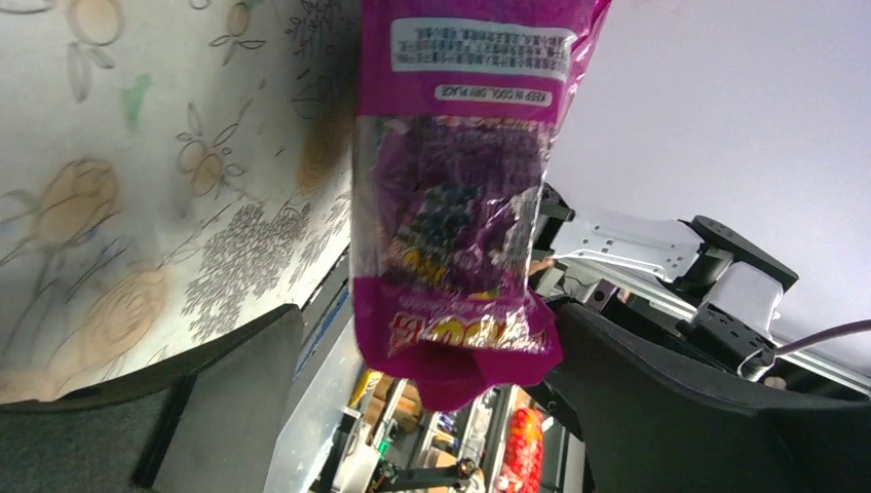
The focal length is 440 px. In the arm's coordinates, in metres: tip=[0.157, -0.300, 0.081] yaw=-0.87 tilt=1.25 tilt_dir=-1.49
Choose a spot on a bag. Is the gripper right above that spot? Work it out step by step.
Bag: at (472, 69)
Going straight down, the gripper lands at: (237, 226)
Error right in the picture ≈ 0.061 m
Error up in the picture ≈ 0.043 m
Picture right, in the arm's axes = (cos(yaw), sin(yaw)) = (cos(-0.87), sin(-0.87)) = (0.645, -0.764)
Picture up, in the arm's axes = (-sin(yaw), cos(yaw)) = (0.764, 0.645)
Move = error right * picture right + error up * picture up = 0.061 * (0.645, -0.764) + 0.043 * (0.764, 0.645) = (0.072, -0.019) m
Target = tip + move = (0.157, -0.300) + (0.072, -0.019) = (0.229, -0.319) m
Distance to move = sqrt(0.072^2 + (-0.019)^2) = 0.074 m
Lined up (within 0.02 m)? 0.074 >= 0.02, so no
